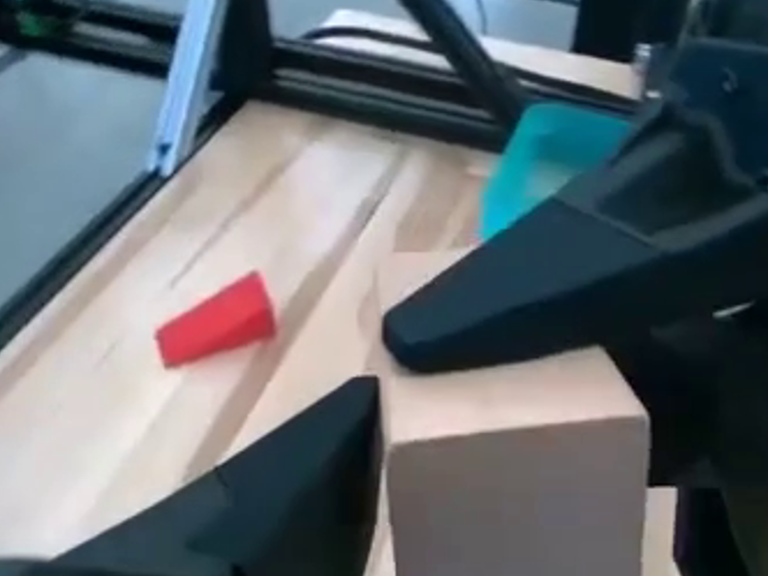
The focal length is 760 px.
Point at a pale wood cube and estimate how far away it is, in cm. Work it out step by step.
Position in the image: (514, 484)
Edge pixels: (386, 495), (647, 473)
Span in the image = sqrt((647 - 386)^2 + (495 - 473)^2) = 262 px
Physical span ≈ 3.2 cm
Depth = focal length * physical span / span in the image = 760 * 3.2 / 262 = 9.3 cm
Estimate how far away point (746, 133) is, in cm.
11.4
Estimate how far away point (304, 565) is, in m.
0.072
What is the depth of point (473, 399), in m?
0.093
